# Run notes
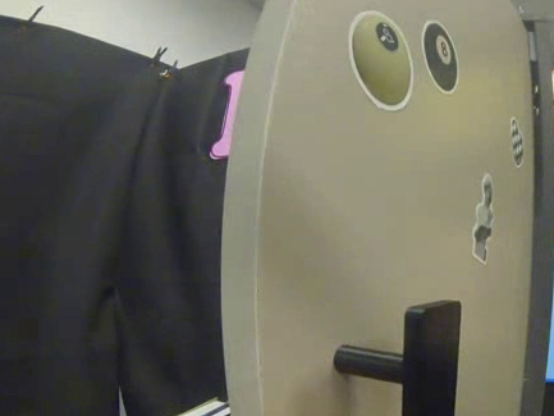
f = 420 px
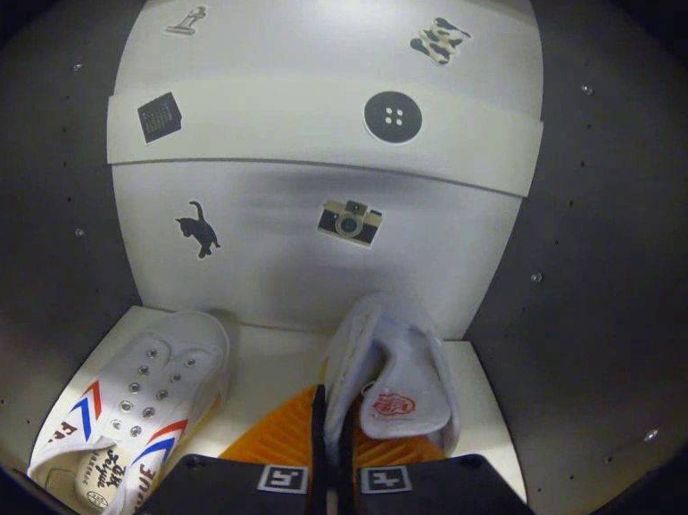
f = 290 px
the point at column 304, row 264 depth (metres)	0.22
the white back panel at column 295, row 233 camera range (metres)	0.21
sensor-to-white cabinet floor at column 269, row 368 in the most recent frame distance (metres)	0.20
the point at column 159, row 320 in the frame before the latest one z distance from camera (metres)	1.04
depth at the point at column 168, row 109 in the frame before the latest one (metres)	1.23
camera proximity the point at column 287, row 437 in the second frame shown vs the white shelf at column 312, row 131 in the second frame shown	point at column 287, row 437 in the second frame shown
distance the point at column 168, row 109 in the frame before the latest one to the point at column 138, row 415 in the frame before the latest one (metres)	0.98
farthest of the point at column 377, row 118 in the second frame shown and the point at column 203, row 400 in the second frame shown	point at column 377, row 118 in the second frame shown
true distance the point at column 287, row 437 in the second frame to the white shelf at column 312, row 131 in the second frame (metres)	0.19
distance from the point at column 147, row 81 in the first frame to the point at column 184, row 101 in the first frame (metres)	0.22
